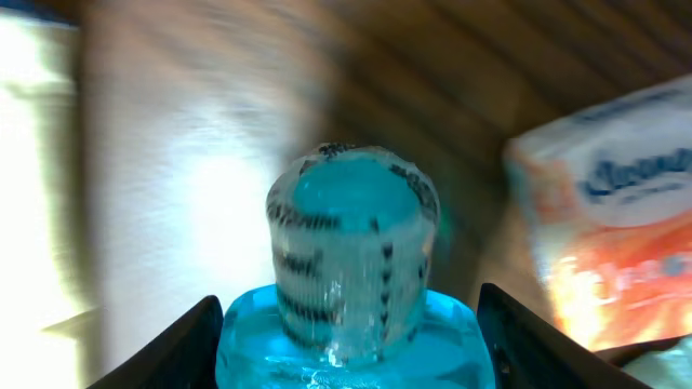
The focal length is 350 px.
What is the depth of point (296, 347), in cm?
7.2
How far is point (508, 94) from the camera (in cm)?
10.5
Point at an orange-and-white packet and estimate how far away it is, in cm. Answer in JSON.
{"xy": [599, 166], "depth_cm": 8.7}
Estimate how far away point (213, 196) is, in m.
0.12
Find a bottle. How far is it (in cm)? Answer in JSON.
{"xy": [344, 327], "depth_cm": 6.8}
